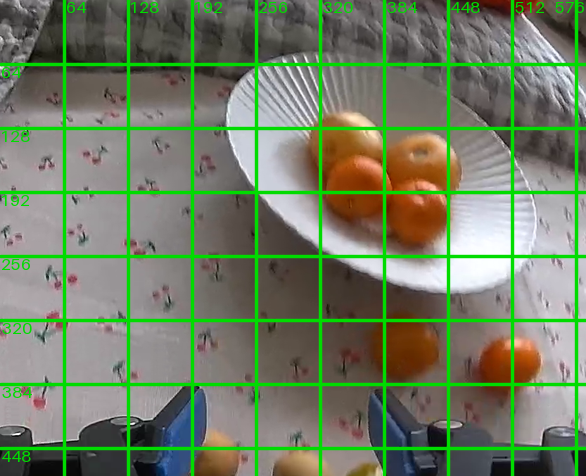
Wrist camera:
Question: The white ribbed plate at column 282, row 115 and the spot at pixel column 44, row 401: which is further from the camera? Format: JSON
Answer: {"answer": "white ribbed plate at column 282, row 115"}

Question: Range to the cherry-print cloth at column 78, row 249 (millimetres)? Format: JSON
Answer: {"answer_mm": 266}

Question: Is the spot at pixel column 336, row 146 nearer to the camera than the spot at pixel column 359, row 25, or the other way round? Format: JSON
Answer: {"answer": "spot at pixel column 336, row 146"}

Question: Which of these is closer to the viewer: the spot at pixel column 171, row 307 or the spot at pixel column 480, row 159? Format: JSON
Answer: {"answer": "spot at pixel column 171, row 307"}

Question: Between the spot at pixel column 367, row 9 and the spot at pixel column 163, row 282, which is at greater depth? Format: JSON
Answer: {"answer": "spot at pixel column 367, row 9"}

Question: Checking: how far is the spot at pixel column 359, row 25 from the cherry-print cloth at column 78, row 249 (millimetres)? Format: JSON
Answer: {"answer_mm": 278}

